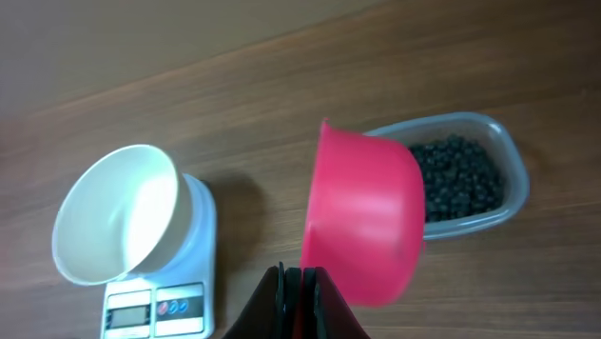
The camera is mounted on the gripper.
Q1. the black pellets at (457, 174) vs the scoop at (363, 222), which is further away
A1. That would be the black pellets.

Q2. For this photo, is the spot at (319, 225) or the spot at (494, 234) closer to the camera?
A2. It looks like the spot at (319, 225) is nearer.

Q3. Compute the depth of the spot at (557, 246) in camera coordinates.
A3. 0.304 m from the camera.

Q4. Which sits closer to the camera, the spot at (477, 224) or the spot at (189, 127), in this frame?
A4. The spot at (477, 224) is closer.

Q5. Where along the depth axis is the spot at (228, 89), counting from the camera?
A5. Around 0.531 m.

